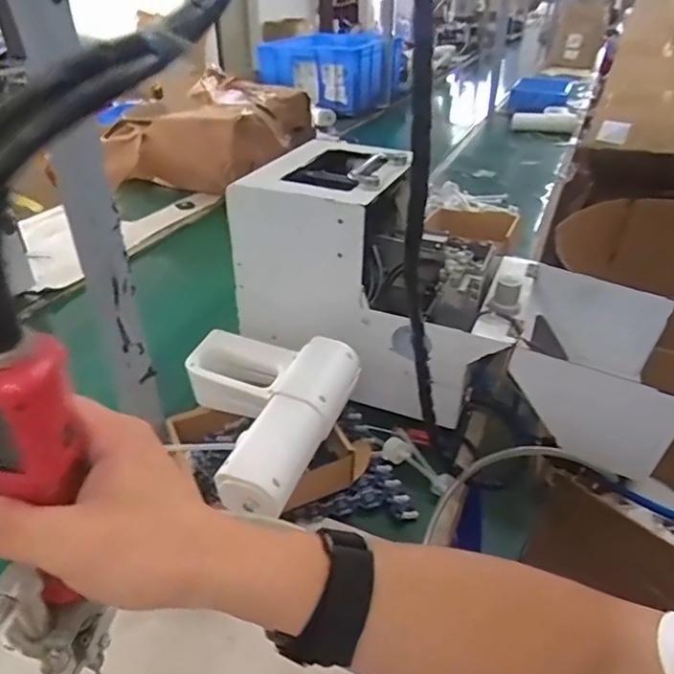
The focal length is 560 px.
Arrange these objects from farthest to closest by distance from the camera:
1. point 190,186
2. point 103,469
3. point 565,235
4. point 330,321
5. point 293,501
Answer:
point 565,235 > point 190,186 > point 330,321 > point 293,501 > point 103,469

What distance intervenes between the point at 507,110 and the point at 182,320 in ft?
5.688

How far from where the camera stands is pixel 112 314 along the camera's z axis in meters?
0.513

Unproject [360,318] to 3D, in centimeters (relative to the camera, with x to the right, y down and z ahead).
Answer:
(2.7, -2.2, 64.7)

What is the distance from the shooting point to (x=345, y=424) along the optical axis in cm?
68.2

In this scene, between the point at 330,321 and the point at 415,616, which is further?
the point at 330,321

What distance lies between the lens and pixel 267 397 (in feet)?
1.906

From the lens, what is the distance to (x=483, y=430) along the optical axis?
74.3cm

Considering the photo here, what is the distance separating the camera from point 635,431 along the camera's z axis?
588 millimetres

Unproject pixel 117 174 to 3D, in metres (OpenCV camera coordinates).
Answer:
(-0.571, -0.422, 1.445)

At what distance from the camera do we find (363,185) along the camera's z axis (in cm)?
61.7

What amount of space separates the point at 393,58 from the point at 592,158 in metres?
0.926

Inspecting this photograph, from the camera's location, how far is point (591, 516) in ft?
2.464

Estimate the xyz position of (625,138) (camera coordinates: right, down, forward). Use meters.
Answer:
(1.046, -0.720, 2.014)

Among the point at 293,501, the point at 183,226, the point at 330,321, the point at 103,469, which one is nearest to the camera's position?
the point at 103,469

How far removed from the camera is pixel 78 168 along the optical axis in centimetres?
43.7

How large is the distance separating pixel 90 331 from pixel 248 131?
3.163 feet

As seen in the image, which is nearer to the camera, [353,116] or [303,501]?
[303,501]

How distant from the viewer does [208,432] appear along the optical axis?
0.642 m

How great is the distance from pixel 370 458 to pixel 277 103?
1.127 m

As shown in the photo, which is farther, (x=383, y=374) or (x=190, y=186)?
(x=190, y=186)

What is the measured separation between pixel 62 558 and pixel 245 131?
4.147ft

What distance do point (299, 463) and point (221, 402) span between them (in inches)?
5.52
